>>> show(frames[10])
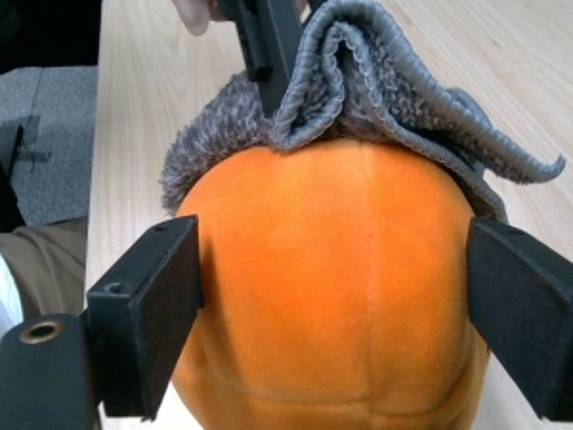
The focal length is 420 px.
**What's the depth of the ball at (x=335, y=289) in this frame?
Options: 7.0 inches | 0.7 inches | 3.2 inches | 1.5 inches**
3.2 inches

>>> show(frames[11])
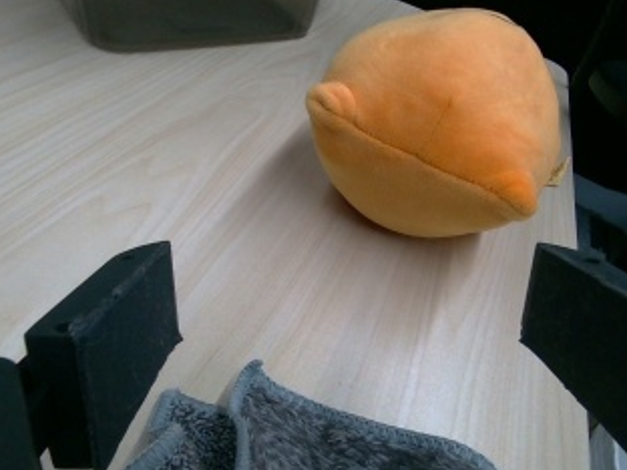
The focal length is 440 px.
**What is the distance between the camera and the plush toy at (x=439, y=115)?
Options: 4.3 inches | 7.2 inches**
7.2 inches

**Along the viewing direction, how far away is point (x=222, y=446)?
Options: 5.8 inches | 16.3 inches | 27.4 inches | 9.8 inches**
5.8 inches

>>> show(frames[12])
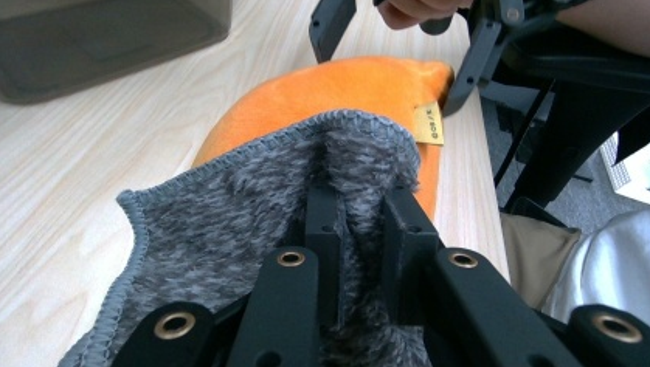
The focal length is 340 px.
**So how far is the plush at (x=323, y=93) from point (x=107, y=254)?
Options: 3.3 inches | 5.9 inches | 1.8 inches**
5.9 inches

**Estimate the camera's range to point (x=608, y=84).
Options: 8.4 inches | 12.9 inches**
12.9 inches

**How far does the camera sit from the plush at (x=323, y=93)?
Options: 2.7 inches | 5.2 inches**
5.2 inches

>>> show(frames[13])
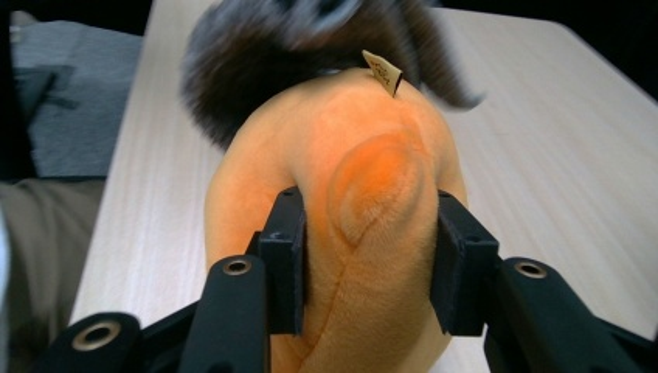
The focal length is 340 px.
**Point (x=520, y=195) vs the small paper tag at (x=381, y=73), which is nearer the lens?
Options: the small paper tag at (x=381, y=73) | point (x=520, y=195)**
the small paper tag at (x=381, y=73)

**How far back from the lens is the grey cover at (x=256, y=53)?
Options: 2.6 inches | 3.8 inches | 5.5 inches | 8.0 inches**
5.5 inches

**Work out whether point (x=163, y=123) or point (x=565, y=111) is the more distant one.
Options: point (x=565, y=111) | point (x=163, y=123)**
point (x=565, y=111)

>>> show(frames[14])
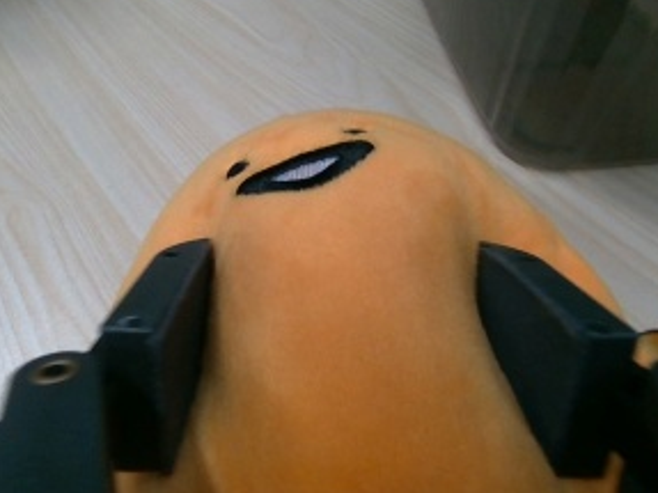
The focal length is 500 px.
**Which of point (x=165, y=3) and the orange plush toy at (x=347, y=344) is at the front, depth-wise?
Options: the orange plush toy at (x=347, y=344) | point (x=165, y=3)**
the orange plush toy at (x=347, y=344)

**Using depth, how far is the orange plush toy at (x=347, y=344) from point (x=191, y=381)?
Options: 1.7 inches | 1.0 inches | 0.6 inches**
1.0 inches

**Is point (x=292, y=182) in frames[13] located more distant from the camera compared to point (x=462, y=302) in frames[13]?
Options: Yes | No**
Yes

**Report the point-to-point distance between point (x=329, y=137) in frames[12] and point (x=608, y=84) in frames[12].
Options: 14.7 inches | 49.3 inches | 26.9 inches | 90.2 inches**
14.7 inches

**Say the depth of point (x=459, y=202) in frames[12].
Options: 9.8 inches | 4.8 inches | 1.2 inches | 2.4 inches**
9.8 inches

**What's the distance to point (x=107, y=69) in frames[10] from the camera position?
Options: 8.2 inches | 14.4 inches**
14.4 inches

